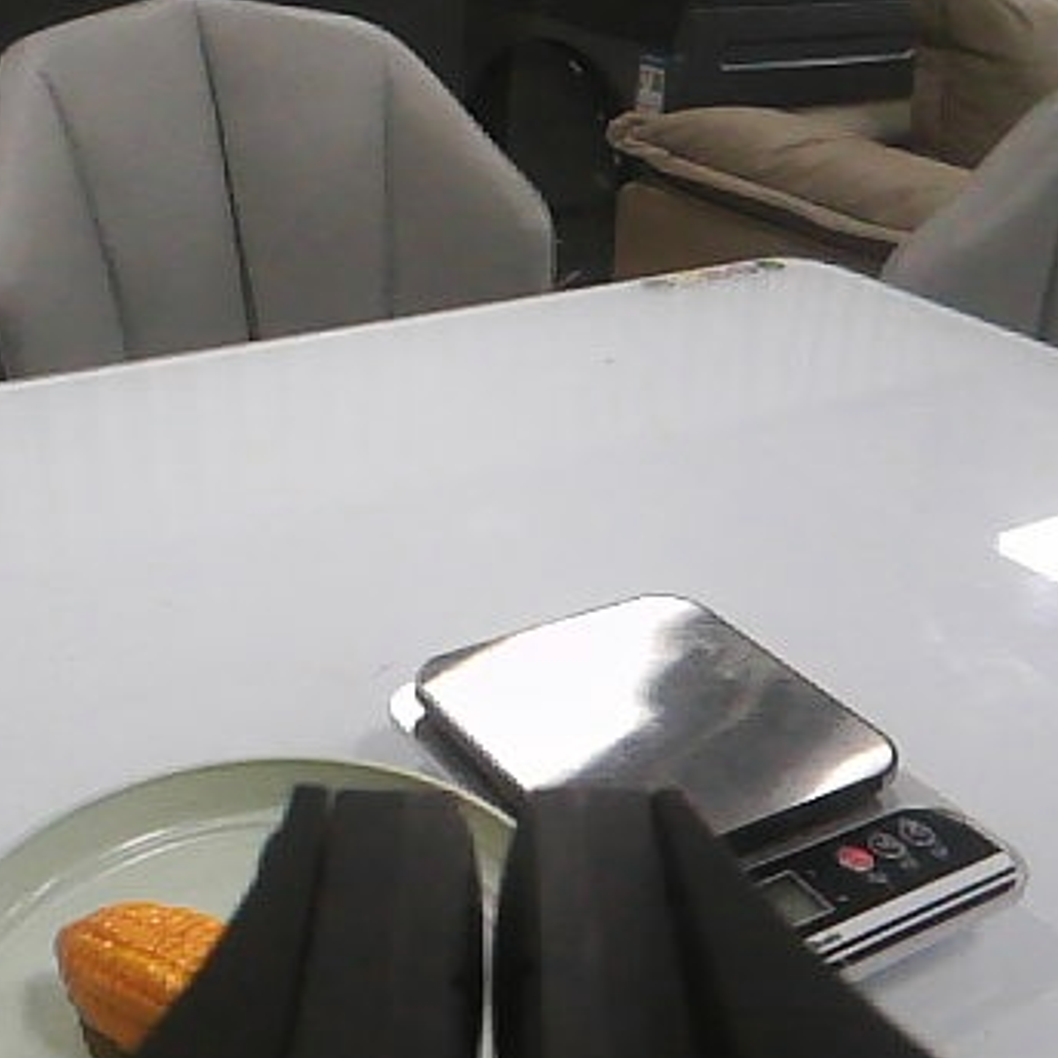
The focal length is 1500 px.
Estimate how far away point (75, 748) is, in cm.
58.7
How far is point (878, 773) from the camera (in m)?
0.529
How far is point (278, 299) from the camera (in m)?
1.315
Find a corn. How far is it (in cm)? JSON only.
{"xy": [127, 958], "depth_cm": 42.5}
